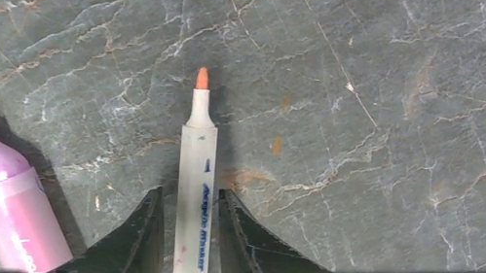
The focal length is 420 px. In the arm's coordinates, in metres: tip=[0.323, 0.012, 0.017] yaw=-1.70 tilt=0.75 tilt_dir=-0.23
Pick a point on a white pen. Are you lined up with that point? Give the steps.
White pen: at (197, 162)
Going straight down, the gripper lands at: (192, 197)
Error right in the image ≈ 0.001 m
Error up in the image ≈ 0.014 m
Image right, in the arm's axes = (cos(yaw), sin(yaw)) = (cos(-1.70), sin(-1.70)) = (-0.129, -0.992)
Image up, in the arm's axes = (-sin(yaw), cos(yaw)) = (0.992, -0.129)
Move = error right × image right + error up × image up = 0.001 × (-0.129, -0.992) + 0.014 × (0.992, -0.129) = (0.014, -0.003) m
Goal = tip + move = (0.323, 0.012) + (0.014, -0.003) = (0.337, 0.009) m
Length of the move = √(0.014² + (-0.003)²) = 0.014 m
Lined up (within 0.02 m)? 0.014 < 0.02, so yes
